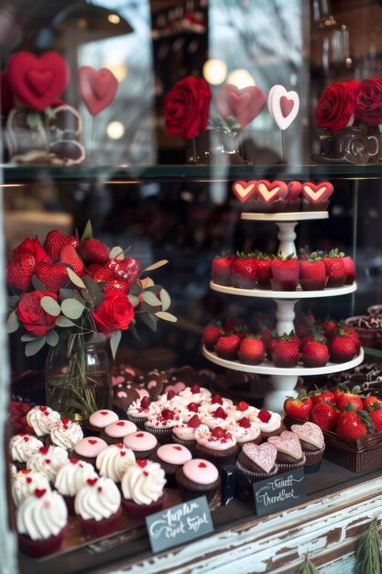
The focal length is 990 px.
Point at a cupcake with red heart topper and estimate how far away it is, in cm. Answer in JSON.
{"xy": [41, 523], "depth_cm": 128.5}
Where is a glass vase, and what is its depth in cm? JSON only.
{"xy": [79, 377], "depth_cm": 164.6}
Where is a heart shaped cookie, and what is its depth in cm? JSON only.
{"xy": [240, 103], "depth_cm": 156.4}
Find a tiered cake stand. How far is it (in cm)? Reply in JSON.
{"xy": [283, 315], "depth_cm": 181.3}
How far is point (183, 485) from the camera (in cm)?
140.5
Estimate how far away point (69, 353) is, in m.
1.615
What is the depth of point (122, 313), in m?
1.510
